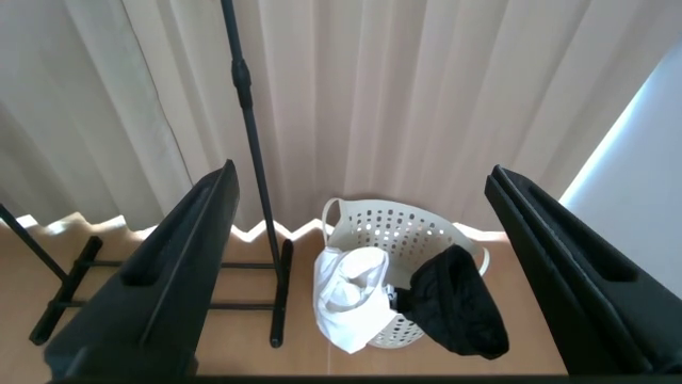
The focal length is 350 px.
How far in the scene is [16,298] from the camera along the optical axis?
3.873 feet

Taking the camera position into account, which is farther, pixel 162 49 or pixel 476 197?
pixel 476 197

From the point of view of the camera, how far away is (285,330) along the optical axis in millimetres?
1128

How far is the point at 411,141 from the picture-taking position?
3.523 feet

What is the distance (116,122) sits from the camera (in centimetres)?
104.0

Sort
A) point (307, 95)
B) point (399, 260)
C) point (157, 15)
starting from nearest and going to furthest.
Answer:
point (157, 15)
point (307, 95)
point (399, 260)

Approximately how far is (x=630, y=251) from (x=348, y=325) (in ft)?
2.72

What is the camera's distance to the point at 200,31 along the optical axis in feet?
2.75

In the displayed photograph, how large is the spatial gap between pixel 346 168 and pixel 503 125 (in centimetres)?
50.1

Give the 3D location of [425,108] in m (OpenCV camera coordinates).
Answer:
(0.250, -0.238, 0.994)

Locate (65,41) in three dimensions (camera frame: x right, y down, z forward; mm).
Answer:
(-689, -378, 860)

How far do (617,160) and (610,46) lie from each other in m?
0.34

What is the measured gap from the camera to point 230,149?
1.10 m

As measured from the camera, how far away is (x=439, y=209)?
1.33 metres

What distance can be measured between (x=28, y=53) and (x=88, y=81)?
0.493ft

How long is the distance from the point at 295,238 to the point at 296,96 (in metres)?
0.61

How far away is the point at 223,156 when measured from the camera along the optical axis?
1095mm

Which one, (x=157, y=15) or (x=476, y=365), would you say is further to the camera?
(x=476, y=365)

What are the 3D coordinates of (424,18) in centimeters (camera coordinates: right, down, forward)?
(20.2, -40.6, 80.9)

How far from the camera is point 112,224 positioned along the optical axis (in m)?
1.41

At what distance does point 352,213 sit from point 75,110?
2.837 feet

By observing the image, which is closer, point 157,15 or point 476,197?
point 157,15

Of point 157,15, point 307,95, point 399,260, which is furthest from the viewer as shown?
point 399,260
